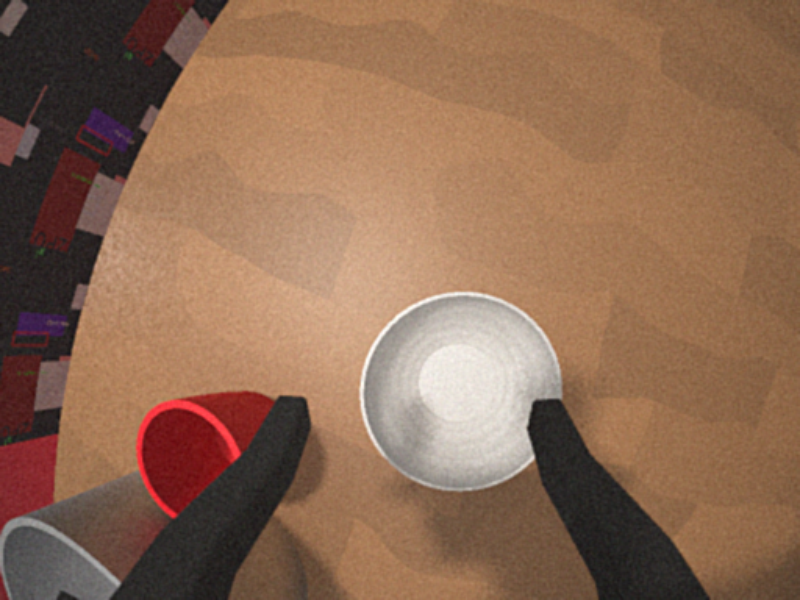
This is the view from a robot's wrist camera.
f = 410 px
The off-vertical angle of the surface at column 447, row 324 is 38 degrees.
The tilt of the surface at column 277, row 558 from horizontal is 89 degrees.
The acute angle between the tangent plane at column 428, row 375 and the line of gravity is 88 degrees.
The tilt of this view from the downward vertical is 7 degrees.
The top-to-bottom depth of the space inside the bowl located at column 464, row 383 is 1.6 inches.
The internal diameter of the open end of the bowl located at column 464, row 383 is 3.2 inches.
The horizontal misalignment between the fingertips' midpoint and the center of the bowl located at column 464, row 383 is 0.6 inches.
